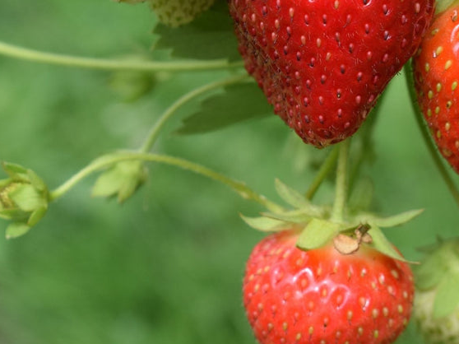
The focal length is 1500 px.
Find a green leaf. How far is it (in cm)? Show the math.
Pixel: (227, 109)
Endpoints: (177, 130), (264, 96)
Span in pixels = sqrt((264 - 177)**2 + (130 - 96)**2) = 93 px
Physical span ~ 1.9 cm
Distance = focal length * physical span / span in pixels = 1500 * 1.9 / 93 = 30.6 cm
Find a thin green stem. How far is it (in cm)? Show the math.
Pixel: (164, 160)
Endpoints: (52, 190), (282, 208)
Span in pixels = sqrt((282 - 52)**2 + (208 - 190)**2) = 231 px
Physical span ~ 4.3 cm
Distance = focal length * physical span / span in pixels = 1500 * 4.3 / 231 = 27.9 cm
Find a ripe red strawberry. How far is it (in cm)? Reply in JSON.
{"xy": [326, 6], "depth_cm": 23.8}
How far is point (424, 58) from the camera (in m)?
0.251
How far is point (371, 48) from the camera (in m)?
0.238
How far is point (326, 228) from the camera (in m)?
0.264
